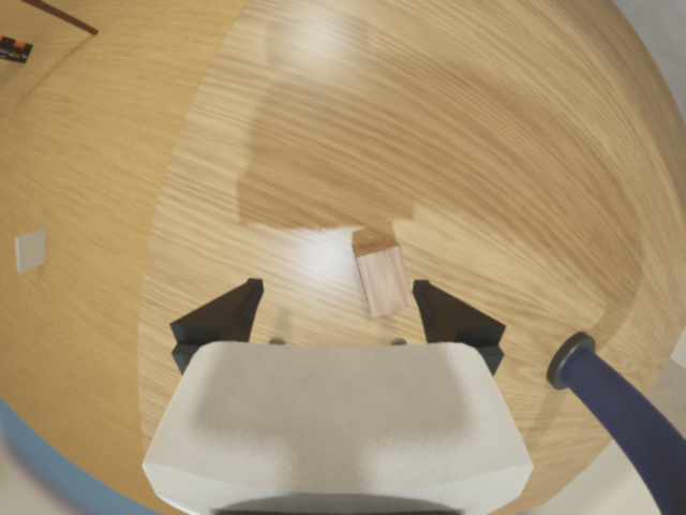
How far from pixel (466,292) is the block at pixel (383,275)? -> around 10.1 cm
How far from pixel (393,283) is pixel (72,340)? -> around 218.0 cm
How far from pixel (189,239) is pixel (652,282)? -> around 70.6 cm
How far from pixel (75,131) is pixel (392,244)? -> around 169.9 cm
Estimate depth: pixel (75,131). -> around 83.3 cm
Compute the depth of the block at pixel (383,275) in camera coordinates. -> around 18.5 cm
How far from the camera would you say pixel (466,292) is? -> around 23.3 cm
